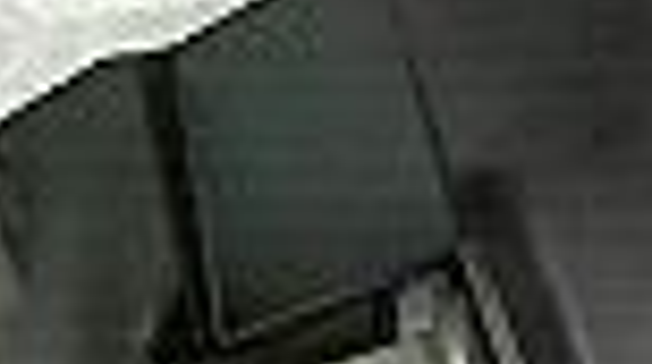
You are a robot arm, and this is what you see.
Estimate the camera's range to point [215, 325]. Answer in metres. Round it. 0.49
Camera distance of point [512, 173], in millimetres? 421
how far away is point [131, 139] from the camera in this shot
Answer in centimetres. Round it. 55
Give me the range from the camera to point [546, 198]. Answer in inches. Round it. 16
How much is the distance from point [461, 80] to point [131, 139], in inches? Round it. 9
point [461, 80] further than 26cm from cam Yes
